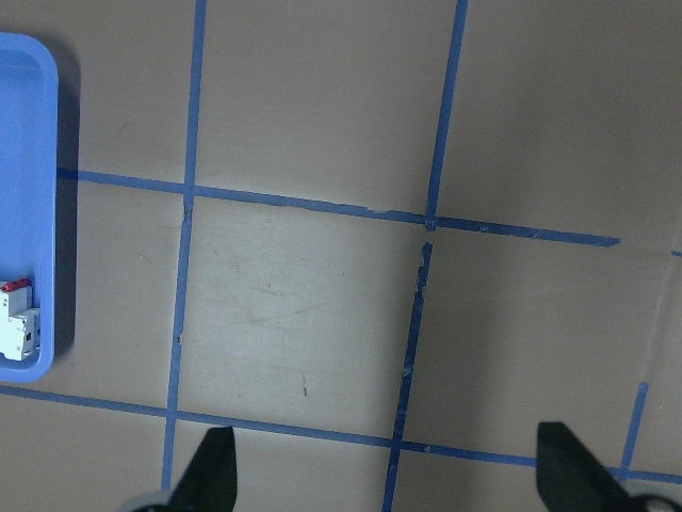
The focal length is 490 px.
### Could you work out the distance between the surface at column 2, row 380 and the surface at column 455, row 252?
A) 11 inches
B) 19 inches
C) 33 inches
B

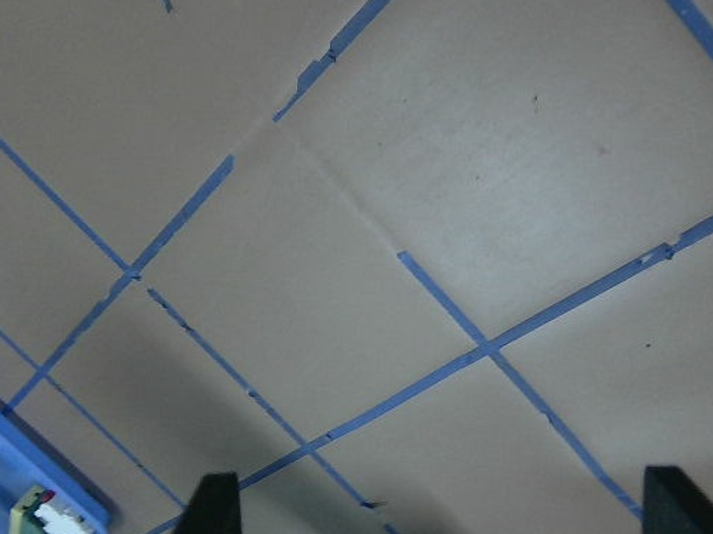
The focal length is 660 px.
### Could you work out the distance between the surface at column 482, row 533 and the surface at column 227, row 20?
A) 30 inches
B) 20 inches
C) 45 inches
B

